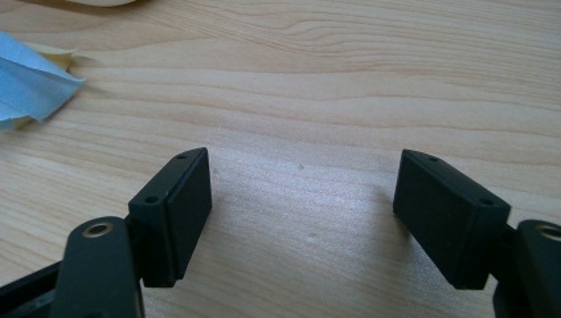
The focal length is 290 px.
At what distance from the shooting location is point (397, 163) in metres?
0.11

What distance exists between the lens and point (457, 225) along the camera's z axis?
2.57 inches

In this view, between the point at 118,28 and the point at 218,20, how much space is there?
0.173 ft

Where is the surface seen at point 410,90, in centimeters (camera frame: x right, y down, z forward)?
(6.0, -3.1, 13.1)

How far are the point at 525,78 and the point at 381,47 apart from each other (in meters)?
0.07

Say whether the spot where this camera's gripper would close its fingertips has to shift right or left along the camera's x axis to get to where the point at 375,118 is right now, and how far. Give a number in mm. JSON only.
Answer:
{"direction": "right", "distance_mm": 32}

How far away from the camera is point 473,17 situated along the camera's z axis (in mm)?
157

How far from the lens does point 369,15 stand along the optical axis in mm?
157

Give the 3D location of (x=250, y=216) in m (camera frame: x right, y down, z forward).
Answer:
(-0.010, 0.020, 0.102)

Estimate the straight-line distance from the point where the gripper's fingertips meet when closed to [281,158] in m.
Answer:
0.01

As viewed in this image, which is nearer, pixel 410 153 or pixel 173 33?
pixel 410 153

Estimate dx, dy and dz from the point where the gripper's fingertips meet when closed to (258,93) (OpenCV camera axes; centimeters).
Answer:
(-1.8, -3.6, 1.7)

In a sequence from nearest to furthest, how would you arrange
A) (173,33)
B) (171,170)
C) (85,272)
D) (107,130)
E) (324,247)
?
(85,272), (171,170), (324,247), (107,130), (173,33)

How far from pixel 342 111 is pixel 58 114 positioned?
12.2 centimetres

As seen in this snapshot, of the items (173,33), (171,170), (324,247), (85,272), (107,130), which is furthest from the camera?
(173,33)

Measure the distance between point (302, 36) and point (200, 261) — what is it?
117 millimetres

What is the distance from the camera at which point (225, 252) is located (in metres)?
0.10

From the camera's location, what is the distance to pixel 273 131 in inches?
4.69

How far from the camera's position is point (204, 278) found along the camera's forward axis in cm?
9.1

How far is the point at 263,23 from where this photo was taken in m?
0.15

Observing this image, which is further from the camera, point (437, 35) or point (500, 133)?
point (437, 35)

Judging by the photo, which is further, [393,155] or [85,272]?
[393,155]

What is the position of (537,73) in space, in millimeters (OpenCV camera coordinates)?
(123, -41, 136)

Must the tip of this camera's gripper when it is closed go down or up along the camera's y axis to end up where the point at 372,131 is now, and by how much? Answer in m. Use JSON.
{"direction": "up", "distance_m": 0.018}

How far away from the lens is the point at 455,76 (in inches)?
5.33

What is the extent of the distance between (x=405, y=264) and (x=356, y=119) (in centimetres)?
5.9
